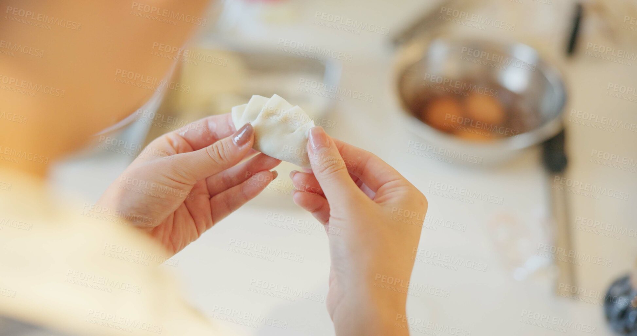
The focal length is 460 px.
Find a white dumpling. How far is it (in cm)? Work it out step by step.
Position in the image: (276, 127)
Edge pixels: (243, 104), (309, 159)
Size in pixels = √((309 − 243)² + (159 − 104)²) = 86 px
True size ≈ 7.0 cm
Distance from the camera = focal length × true size ÷ size in pixels = 460 × 7.0 ÷ 86 = 37.4 cm
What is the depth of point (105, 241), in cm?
42.1
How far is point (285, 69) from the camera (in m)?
0.601
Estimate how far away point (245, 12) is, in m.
0.648
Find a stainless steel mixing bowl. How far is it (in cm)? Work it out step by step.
Position in the image: (486, 78)
Edge pixels: (394, 68), (561, 112)
Size in pixels = √((561 − 394)² + (112 − 68)²) = 173 px
True size ≈ 21.4 cm
Distance from the camera = focal length × true size ÷ size in pixels = 460 × 21.4 ÷ 173 = 56.9 cm
